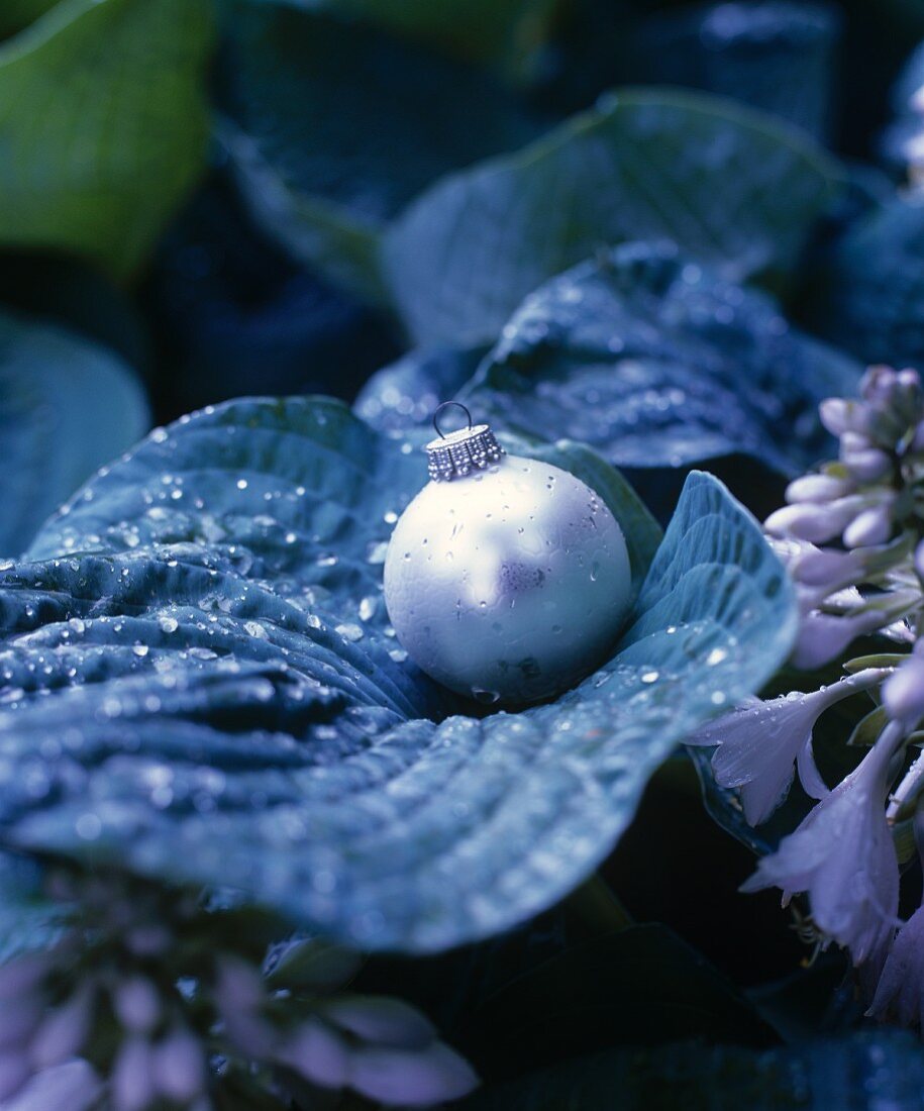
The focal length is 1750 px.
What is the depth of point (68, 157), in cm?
56.3
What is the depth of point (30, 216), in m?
0.575
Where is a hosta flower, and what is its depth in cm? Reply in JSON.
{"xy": [844, 859], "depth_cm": 30.5}
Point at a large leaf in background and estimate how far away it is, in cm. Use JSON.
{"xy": [604, 203], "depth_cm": 55.1}
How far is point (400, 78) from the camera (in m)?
0.646
